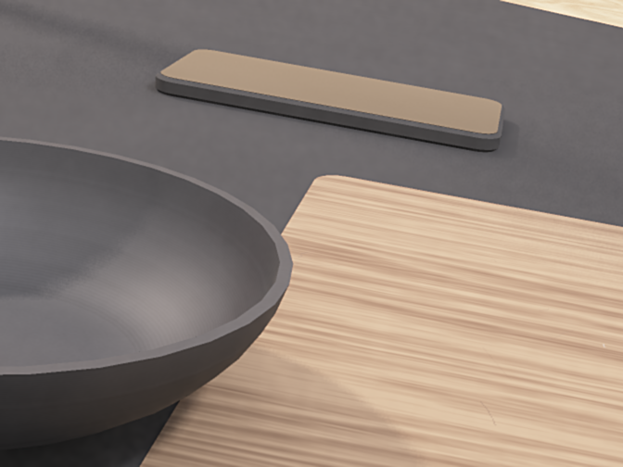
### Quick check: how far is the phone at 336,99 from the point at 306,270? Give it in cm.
19.3

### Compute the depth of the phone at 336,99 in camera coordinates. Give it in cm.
54.8

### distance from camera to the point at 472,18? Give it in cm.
88.0

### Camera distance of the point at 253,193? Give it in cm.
43.4

